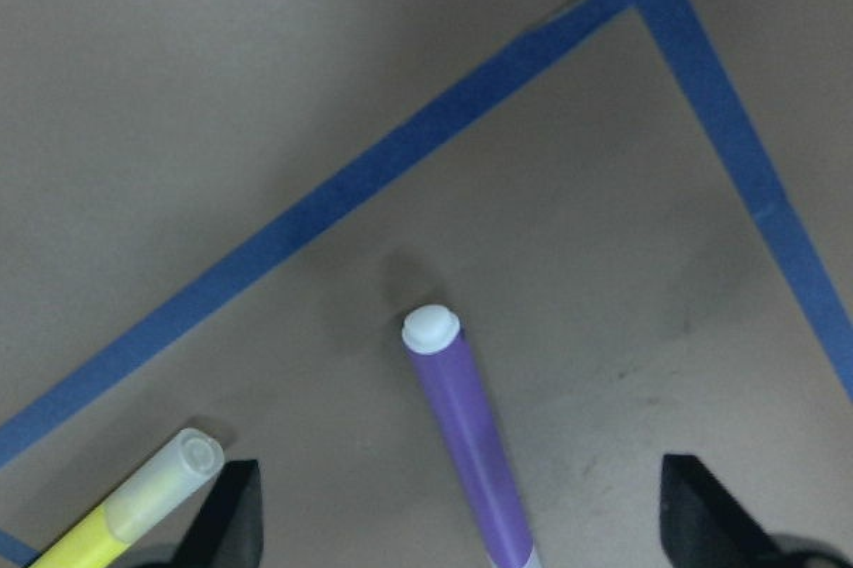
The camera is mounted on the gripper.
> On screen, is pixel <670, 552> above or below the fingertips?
Below
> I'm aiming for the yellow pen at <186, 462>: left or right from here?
Left
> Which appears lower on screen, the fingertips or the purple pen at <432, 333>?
The fingertips
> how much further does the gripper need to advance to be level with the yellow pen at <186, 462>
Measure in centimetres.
1.5 centimetres
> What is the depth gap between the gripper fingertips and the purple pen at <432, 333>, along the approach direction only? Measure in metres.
0.007 metres
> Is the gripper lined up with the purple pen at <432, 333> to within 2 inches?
Yep
